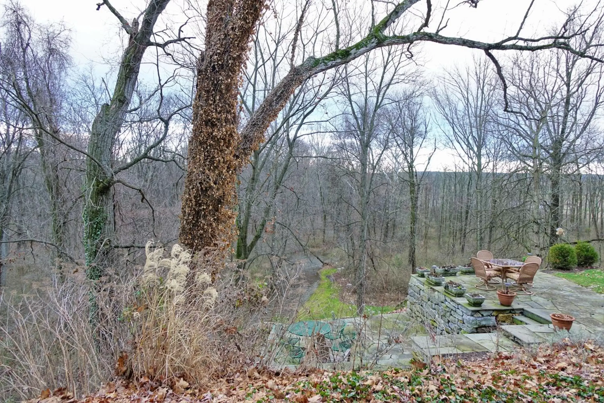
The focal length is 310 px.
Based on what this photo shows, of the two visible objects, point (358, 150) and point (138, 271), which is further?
point (358, 150)

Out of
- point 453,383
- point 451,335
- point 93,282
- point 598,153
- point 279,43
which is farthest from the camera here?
point 598,153

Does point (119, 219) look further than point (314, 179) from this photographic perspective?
No

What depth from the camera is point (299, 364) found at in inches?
150

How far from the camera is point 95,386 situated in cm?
260

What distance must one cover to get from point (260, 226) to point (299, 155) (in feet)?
24.8

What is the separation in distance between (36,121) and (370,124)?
34.2ft

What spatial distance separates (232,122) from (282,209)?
8.40 meters

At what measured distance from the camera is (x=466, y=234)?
56.4ft

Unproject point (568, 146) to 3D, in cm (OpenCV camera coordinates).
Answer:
(1120, -231, 1319)

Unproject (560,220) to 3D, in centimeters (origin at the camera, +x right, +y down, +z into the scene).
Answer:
(1094, 79, 1327)

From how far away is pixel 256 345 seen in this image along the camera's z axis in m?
3.52

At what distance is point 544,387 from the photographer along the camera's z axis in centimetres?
295

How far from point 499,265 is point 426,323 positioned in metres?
4.67

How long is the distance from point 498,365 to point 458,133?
58.2ft

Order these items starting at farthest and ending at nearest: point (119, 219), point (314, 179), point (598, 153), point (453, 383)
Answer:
point (314, 179) → point (598, 153) → point (119, 219) → point (453, 383)

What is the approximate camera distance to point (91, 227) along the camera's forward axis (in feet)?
18.8

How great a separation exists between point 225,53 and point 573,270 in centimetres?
1327

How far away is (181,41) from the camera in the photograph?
5.68 meters

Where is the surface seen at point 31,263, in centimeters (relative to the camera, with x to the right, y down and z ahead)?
(-957, 218, 1109)

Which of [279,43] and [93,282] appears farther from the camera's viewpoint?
[279,43]

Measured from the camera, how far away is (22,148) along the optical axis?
452 inches

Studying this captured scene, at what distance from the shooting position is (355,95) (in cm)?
1288
